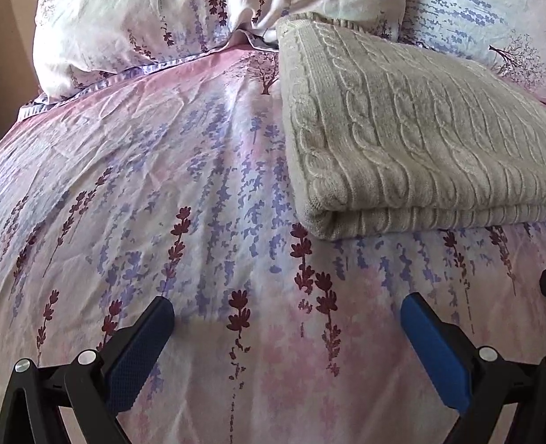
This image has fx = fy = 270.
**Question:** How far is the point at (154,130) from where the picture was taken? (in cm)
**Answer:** 20.5

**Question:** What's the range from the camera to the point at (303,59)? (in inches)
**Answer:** 6.1

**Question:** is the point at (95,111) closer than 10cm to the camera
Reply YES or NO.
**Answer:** NO

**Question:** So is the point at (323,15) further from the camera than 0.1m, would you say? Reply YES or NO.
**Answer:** YES

